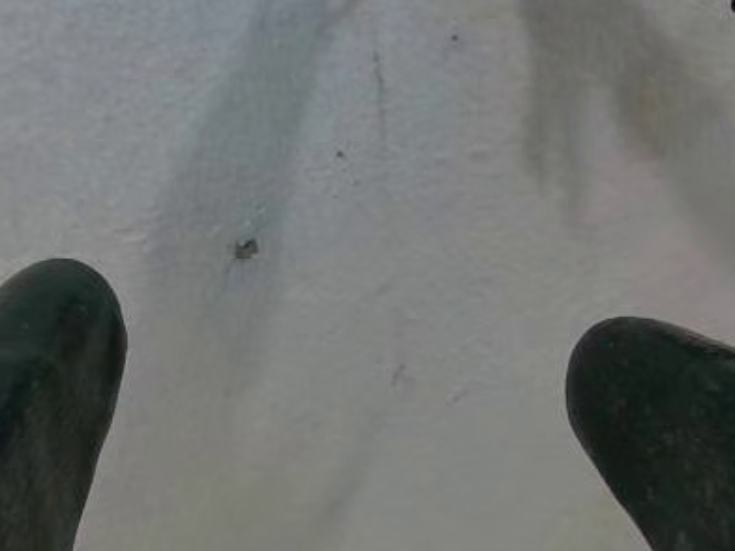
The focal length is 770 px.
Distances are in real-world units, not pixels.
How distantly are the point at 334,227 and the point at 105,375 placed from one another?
165mm

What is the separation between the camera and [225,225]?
239 mm

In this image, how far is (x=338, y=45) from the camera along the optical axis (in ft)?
0.756

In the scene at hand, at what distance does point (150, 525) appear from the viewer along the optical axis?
0.894 feet

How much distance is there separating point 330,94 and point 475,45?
0.164ft

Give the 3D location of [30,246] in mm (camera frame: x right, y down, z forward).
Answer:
(-98, -8, 216)

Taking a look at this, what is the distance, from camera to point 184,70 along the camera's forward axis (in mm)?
215

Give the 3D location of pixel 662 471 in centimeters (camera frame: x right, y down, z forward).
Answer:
(3.2, 2.2, 8.7)

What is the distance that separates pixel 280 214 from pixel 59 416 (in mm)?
174

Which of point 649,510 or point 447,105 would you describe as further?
point 447,105

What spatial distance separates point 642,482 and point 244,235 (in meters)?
0.171

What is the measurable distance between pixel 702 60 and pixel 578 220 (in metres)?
0.070

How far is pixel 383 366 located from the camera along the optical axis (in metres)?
0.286

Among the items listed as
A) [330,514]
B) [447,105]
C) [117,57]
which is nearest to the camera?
[117,57]

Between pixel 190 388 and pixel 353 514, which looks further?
pixel 353 514

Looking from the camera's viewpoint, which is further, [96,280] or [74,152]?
[74,152]

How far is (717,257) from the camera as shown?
32.9cm

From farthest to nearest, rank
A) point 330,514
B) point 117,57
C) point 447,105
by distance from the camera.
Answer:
point 330,514
point 447,105
point 117,57

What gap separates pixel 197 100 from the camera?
0.220 metres

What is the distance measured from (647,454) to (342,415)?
0.204 metres

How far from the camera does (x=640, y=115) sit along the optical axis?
0.933ft

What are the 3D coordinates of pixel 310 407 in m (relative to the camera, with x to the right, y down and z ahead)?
(-0.021, 0.049, 0.280)

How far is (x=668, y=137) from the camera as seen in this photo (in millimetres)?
293
